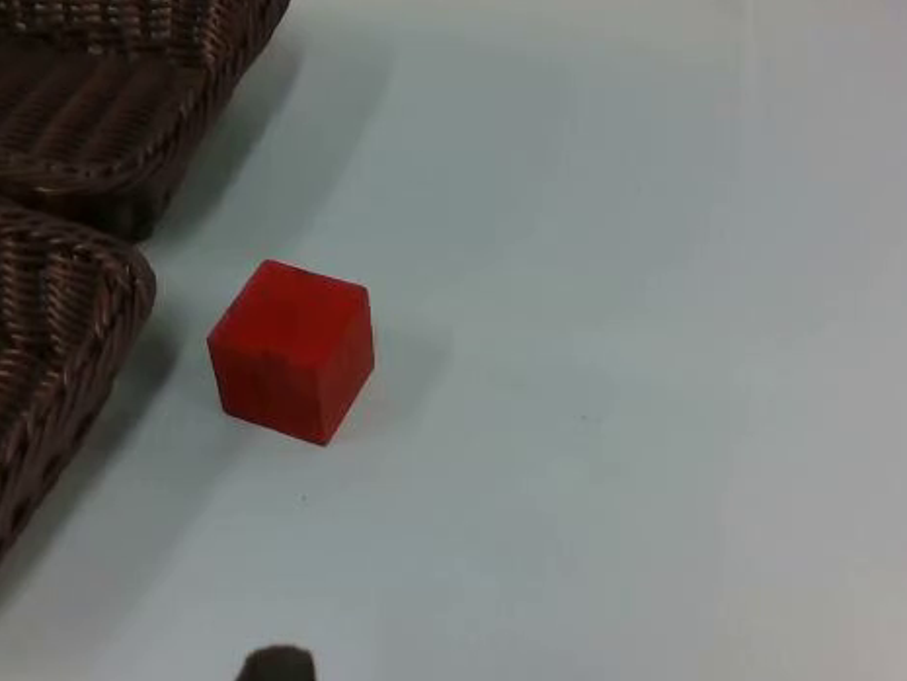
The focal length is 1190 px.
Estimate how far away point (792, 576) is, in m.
0.440
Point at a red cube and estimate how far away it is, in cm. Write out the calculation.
Position in the image: (289, 344)
Edges: (266, 426), (316, 275)
Apparent size = √((316 - 266)² + (426 - 275)²) = 159 px
True size ≈ 6.6 cm
Distance = focal length · true size / apparent size = 1190 · 6.6 / 159 = 49.4 cm
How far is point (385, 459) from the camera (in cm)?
48.4
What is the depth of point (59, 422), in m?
0.432
